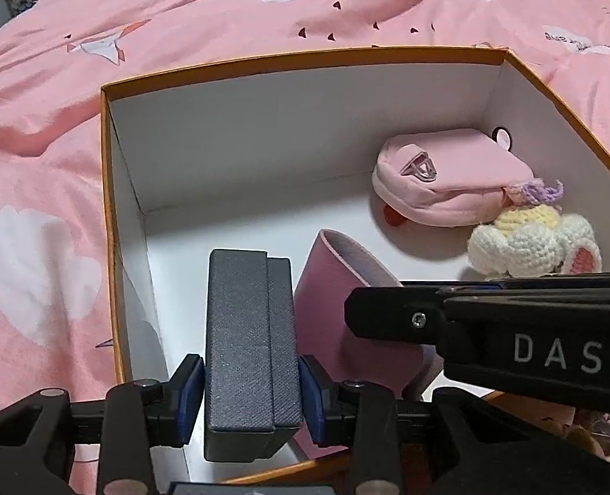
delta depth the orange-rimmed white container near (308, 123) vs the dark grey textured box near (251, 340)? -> 14.9 cm.
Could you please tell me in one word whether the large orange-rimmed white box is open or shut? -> Open
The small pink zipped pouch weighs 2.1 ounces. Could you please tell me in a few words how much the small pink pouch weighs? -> 2.1 ounces
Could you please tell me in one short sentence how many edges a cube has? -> A cube has twelve edges.
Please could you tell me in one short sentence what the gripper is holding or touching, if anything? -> The gripper is holding a dark grey textured box between its blue-padded jaws.
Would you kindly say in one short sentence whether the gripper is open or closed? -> The gripper is partly open, with its jaws closed around an object.
